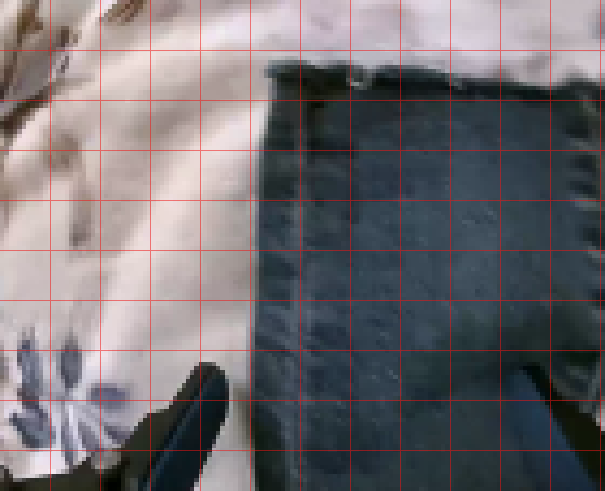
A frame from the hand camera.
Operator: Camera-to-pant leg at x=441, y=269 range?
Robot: Approximately 11 cm.
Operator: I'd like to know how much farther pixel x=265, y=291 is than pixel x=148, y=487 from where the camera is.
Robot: Approximately 5 cm.
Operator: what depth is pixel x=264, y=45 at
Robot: Approximately 12 cm.
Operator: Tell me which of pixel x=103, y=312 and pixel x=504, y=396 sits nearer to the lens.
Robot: Pixel x=504, y=396.
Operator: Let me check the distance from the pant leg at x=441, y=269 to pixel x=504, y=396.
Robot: Approximately 4 cm.
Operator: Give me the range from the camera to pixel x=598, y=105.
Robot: Approximately 11 cm.
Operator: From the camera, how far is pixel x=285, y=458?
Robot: Approximately 12 cm.
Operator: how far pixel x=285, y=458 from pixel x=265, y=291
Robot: Approximately 5 cm.
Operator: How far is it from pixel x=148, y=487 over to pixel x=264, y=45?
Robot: Approximately 12 cm.
